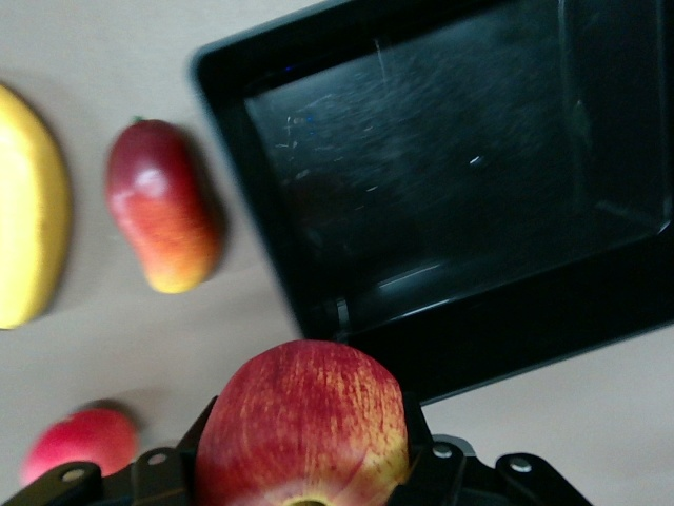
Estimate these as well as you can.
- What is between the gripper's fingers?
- A red and yellow apple is between the gripper's fingers.
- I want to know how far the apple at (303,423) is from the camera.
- ~10.8 cm.
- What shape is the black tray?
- The black tray is rectangular with rounded corners.
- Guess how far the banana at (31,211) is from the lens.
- ~27.5 cm.
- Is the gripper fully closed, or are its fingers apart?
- The gripper's fingers are apart, so it is not fully closed.
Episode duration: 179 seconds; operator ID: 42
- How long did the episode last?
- 179 seconds
